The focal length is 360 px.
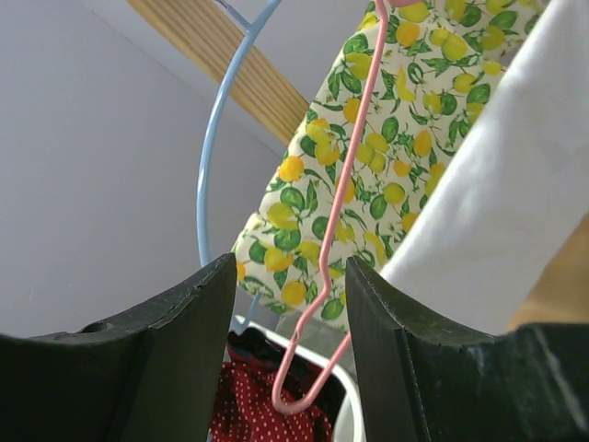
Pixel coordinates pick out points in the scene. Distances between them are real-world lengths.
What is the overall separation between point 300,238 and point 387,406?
21.4 cm

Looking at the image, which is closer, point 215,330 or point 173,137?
point 215,330

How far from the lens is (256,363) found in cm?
55.6

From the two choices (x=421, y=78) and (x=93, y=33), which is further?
(x=93, y=33)

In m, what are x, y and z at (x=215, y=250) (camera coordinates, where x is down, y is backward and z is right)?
(0.064, -0.758, -0.179)

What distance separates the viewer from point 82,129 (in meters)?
0.597

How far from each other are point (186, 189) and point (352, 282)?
0.647 metres

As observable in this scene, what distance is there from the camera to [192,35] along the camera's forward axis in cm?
27.3

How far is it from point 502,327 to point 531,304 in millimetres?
230

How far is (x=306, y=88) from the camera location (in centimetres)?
60.9

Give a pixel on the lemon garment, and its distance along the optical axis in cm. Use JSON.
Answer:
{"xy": [368, 157], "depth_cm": 31.2}

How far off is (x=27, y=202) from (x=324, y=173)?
20.02 inches

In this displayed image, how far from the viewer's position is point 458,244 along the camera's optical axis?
24.6cm

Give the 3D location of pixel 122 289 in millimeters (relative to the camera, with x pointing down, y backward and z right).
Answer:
(125, -641, -318)

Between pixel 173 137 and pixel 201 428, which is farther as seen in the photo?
pixel 173 137

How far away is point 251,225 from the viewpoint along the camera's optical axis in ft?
0.963

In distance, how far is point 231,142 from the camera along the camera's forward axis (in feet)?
2.558

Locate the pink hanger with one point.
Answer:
[321,381]

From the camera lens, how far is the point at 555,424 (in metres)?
0.030
